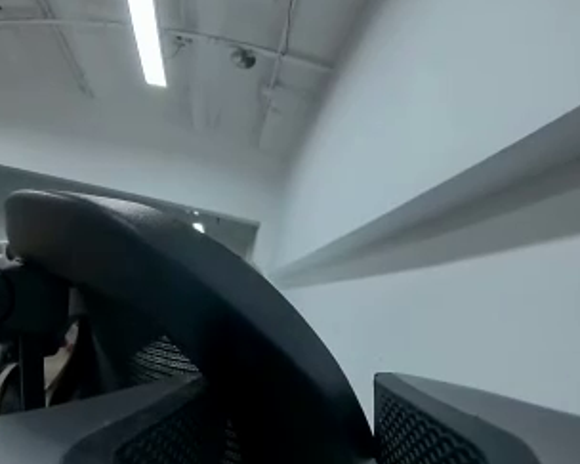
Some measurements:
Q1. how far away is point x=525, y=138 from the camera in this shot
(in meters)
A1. 0.45

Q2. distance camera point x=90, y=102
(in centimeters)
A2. 326

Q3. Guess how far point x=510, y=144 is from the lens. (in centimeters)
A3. 48

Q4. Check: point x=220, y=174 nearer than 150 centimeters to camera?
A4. Nope.

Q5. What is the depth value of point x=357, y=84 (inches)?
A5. 59

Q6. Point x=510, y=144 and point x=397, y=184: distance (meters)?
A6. 0.43

